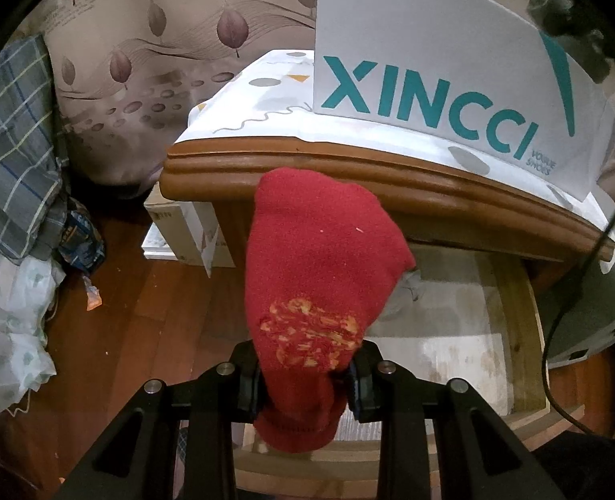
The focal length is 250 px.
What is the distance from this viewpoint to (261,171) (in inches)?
5.13

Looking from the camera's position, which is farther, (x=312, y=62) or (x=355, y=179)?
(x=312, y=62)

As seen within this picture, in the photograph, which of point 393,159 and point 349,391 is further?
point 393,159

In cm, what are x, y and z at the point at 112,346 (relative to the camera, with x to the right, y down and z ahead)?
(-53.8, 26.0, 48.7)

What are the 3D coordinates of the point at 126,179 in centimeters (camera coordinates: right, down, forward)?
(-52.0, -20.6, 55.3)

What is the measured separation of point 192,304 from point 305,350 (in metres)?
0.592

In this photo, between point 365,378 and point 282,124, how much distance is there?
14.3cm

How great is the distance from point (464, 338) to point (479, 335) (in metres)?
0.031

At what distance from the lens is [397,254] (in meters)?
0.089

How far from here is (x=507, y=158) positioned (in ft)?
0.465

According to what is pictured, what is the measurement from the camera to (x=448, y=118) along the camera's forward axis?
5.35 inches

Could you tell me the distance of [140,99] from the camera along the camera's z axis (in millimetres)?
398

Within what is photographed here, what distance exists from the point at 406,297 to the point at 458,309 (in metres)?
0.088

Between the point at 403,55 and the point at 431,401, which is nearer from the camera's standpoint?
the point at 431,401

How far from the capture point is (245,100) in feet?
0.564

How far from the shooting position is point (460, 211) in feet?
0.420

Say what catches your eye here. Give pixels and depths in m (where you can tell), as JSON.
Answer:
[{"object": "open drawer", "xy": [520, 314]}, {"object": "white box lettered XINCCI", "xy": [440, 65], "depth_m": 0.108}, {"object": "wooden floor", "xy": [147, 326], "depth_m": 0.534}, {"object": "black cable", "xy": [573, 295]}, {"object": "red knitted sock", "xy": [319, 274], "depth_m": 0.079}]

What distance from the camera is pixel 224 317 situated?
22.20 inches
